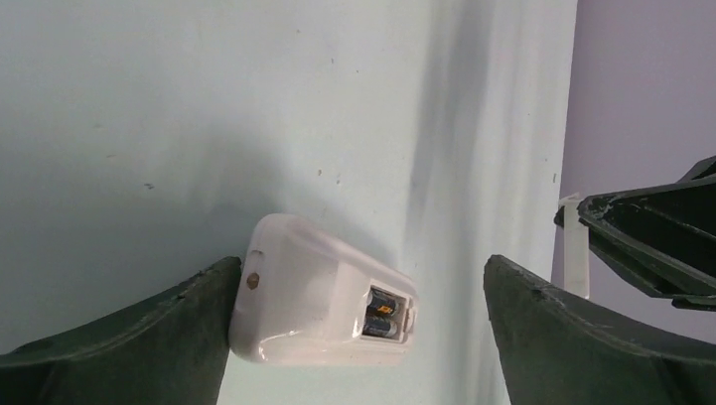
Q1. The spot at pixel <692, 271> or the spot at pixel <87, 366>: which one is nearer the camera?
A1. spot at pixel <87, 366>

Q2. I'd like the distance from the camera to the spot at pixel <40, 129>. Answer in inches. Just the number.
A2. 4.1

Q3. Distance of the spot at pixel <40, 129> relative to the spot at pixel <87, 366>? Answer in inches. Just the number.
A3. 2.6

